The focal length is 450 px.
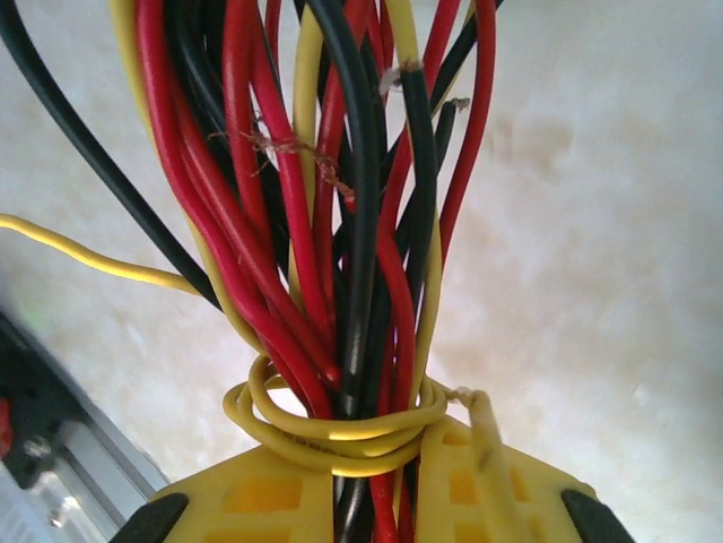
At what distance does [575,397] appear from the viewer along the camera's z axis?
200mm

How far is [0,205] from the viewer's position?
1.252ft

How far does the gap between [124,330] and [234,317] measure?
26.8 centimetres

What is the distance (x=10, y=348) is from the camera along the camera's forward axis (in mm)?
335

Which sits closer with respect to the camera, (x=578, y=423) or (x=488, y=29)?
(x=488, y=29)

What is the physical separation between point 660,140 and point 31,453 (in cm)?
43.1

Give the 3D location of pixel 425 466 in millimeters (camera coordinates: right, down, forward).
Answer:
(10, 30, 70)

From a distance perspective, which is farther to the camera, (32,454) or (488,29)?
(32,454)

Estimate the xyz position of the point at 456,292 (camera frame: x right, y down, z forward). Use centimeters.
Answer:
(4.9, 0.8, 22.7)

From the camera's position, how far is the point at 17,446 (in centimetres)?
31.8

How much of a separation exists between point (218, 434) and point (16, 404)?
0.176 metres

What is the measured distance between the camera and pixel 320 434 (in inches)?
2.68

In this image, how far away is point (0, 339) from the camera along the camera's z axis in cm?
33.7

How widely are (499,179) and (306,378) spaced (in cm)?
18.6

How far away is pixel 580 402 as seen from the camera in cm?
19.9

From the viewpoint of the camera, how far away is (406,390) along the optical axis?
80 mm

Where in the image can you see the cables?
[339, 226]

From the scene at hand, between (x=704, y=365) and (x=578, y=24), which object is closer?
(x=704, y=365)
